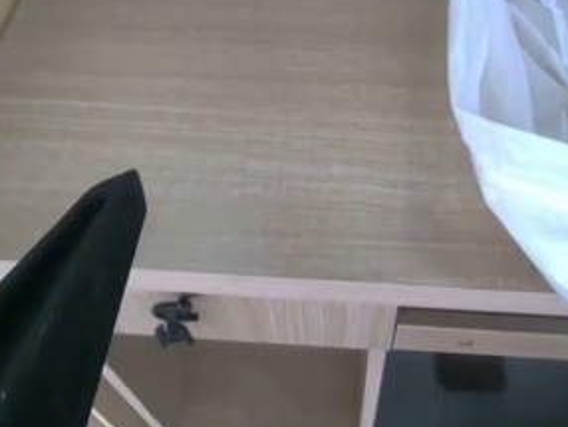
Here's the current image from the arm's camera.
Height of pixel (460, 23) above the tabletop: 10.3 centimetres
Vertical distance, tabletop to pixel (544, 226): 6.0 centimetres
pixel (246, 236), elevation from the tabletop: 0.0 centimetres
